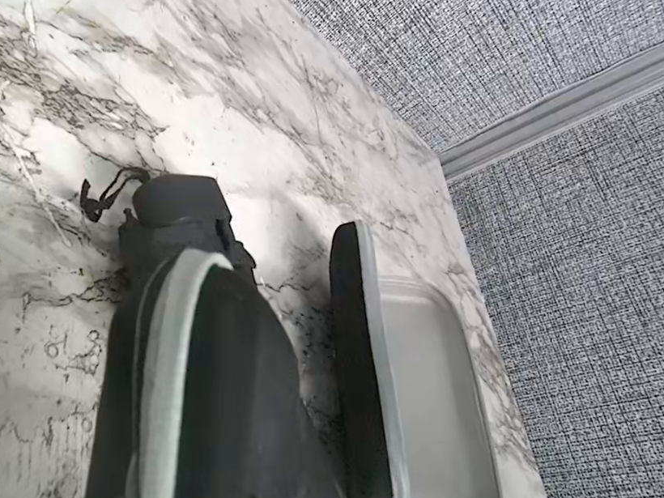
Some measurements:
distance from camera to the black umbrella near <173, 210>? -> 23.1 centimetres.
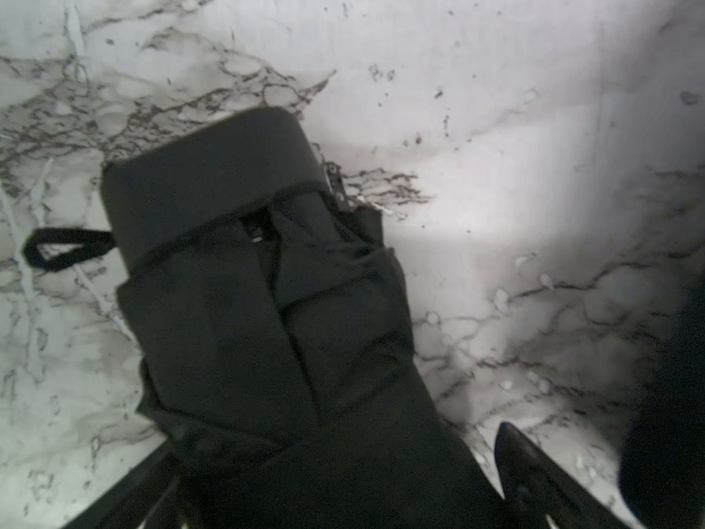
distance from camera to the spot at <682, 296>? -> 11.7 centimetres.
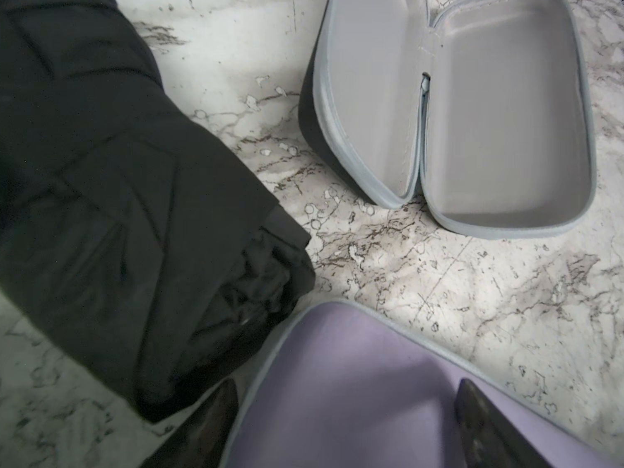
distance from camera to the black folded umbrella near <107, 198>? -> 7.8 centimetres.
